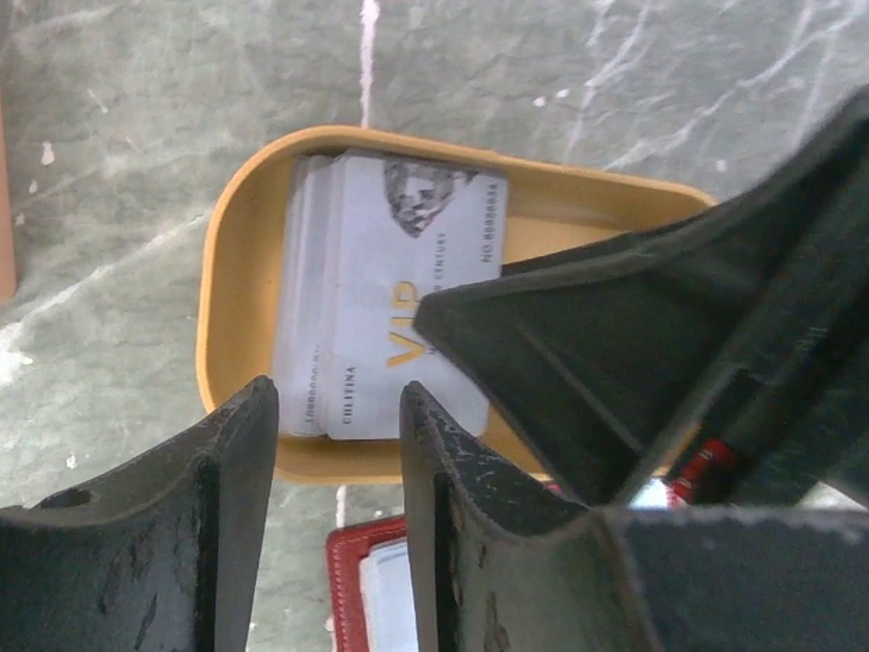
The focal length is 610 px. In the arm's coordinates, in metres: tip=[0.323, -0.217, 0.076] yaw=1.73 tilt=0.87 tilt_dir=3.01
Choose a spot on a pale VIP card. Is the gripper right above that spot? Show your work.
Pale VIP card: at (423, 207)
Going straight down, the gripper lands at: (304, 370)
Offset right in the image ≈ 0.035 m
Offset up in the image ≈ 0.050 m
Image right, in the arm's axes = (cos(yaw), sin(yaw)) = (cos(1.73), sin(1.73)) = (-0.159, 0.987)
Image up, in the arm's axes = (-sin(yaw), cos(yaw)) = (-0.987, -0.159)
Move = offset right × image right + offset up × image up = 0.035 × (-0.159, 0.987) + 0.050 × (-0.987, -0.159) = (-0.055, 0.027) m
Goal = tip + move = (0.323, -0.217) + (-0.055, 0.027) = (0.268, -0.190) m
Length of the move = √((-0.055)² + 0.027²) = 0.061 m
Lined up (within 0.02 m)? 0.061 ≥ 0.02, so no
